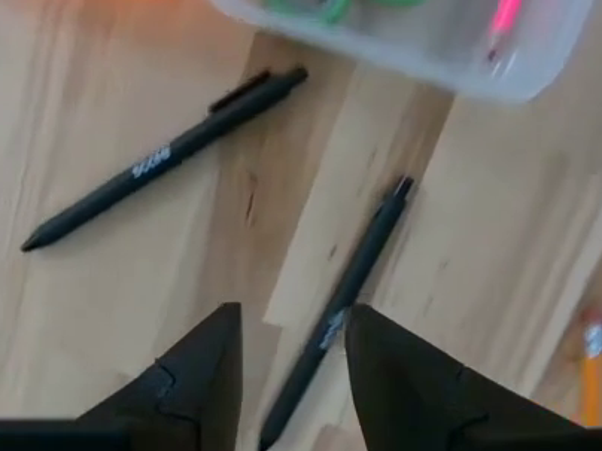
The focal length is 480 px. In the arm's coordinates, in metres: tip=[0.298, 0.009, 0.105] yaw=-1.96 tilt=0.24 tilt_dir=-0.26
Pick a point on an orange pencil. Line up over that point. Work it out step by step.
Orange pencil: pixel (596, 323)
Spot straight below the gripper: (288, 261)
Gap right in the image ≈ 0.140 m
Gap up in the image ≈ -0.029 m
Image right, in the arm's axes = (cos(yaw), sin(yaw)) = (cos(-1.96), sin(-1.96)) = (-0.379, -0.925)
Image up, in the arm's axes = (-sin(yaw), cos(yaw)) = (0.925, -0.379)
Move = gap right × image right + gap up × image up = 0.140 × (-0.379, -0.925) + (-0.029) × (0.925, -0.379) = (-0.080, -0.119) m
New position = tip + move = (0.298, 0.009) + (-0.080, -0.119) = (0.218, -0.110) m
Distance to move = √((-0.080)² + (-0.119)²) = 0.143 m
Lined up before the move (within 0.02 m)? 0.143 ≥ 0.02, so no
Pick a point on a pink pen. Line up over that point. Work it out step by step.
Pink pen: pixel (507, 17)
Spot straight below the gripper: (288, 261)
Gap right in the image ≈ 0.087 m
Gap up in the image ≈ 0.099 m
Image right, in the arm's axes = (cos(yaw), sin(yaw)) = (cos(-1.96), sin(-1.96)) = (-0.379, -0.925)
Image up, in the arm's axes = (-sin(yaw), cos(yaw)) = (0.925, -0.379)
Move = gap right × image right + gap up × image up = 0.087 × (-0.379, -0.925) + 0.099 × (0.925, -0.379) = (0.059, -0.118) m
New position = tip + move = (0.298, 0.009) + (0.059, -0.118) = (0.357, -0.109) m
Distance to move = √(0.059² + (-0.118)²) = 0.132 m
Lined up before the move (within 0.02 m)? 0.132 ≥ 0.02, so no
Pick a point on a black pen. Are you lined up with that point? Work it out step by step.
Black pen: pixel (258, 94)
Spot straight below the gripper: (288, 261)
Gap right in the image ≈ -0.012 m
Gap up in the image ≈ 0.072 m
Image right, in the arm's axes = (cos(yaw), sin(yaw)) = (cos(-1.96), sin(-1.96)) = (-0.379, -0.925)
Image up, in the arm's axes = (-sin(yaw), cos(yaw)) = (0.925, -0.379)
Move = gap right × image right + gap up × image up = -0.012 × (-0.379, -0.925) + 0.072 × (0.925, -0.379) = (0.071, -0.016) m
New position = tip + move = (0.298, 0.009) + (0.071, -0.016) = (0.369, -0.007) m
Distance to move = √(0.071² + (-0.016)²) = 0.073 m
Lined up (within 0.02 m)? 0.073 ≥ 0.02, so no
